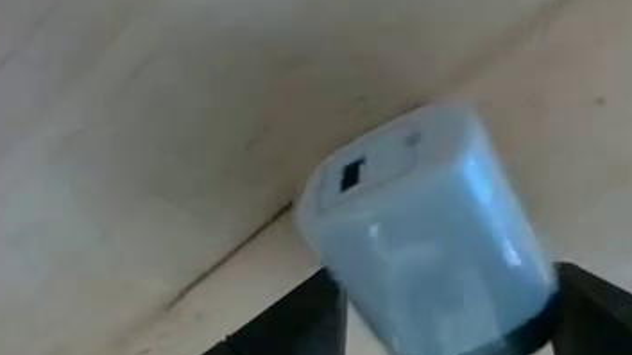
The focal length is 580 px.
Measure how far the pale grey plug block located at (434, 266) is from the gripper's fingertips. 0.9 inches from the fingertips.
